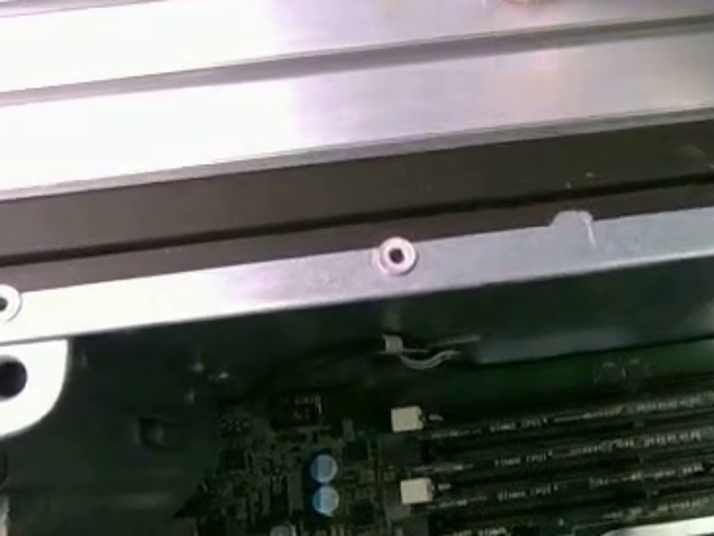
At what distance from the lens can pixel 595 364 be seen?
0.236 m

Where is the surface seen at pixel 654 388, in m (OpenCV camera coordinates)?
(0.092, 0.037, 0.231)

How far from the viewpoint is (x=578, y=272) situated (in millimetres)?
96

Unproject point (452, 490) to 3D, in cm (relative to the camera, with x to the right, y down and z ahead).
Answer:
(2.9, 6.6, 22.9)

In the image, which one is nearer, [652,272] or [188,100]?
[652,272]

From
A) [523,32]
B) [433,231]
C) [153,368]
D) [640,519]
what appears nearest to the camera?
[433,231]

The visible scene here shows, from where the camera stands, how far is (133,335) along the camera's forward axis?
0.106 m

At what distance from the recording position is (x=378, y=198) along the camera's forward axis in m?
0.100

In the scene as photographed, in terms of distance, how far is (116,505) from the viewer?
0.153m

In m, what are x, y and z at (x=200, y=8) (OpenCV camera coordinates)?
(-0.060, -0.101, 0.312)

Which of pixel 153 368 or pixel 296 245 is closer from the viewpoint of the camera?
pixel 296 245

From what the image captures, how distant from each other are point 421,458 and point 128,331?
13.5 centimetres

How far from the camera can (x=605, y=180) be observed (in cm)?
9.7

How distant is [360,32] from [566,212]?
8.71 inches

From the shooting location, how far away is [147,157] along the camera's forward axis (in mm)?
297

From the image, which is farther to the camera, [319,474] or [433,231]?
[319,474]

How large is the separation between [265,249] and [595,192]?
0.142 feet

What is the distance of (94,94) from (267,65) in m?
0.065

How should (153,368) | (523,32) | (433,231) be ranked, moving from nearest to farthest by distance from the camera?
1. (433,231)
2. (153,368)
3. (523,32)

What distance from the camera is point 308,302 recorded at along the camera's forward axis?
99mm

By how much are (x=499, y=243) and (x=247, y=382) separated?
126mm

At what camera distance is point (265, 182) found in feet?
0.337

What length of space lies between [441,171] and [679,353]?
16.5 centimetres
